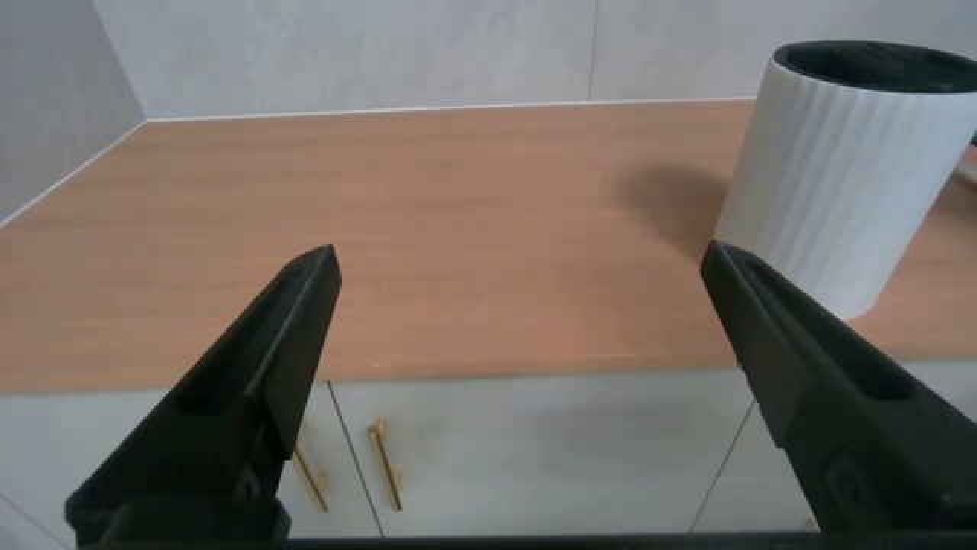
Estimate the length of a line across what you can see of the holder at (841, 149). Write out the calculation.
Actual size ≈ 15.2 cm
Endpoints: (756, 99), (932, 204)
Size in the image = √((932 - 756)² + (204 - 99)²) = 205 px
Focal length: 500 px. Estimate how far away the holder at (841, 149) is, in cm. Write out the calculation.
Depth = focal length × actual size / size in the image = 500 × 15.2 / 205 = 37.1 cm
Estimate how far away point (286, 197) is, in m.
0.632
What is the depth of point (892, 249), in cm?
39.3
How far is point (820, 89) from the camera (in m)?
0.348
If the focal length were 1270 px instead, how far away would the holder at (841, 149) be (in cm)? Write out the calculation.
Depth = focal length × actual size / size in the image = 1270 × 15.2 / 205 = 94.2 cm
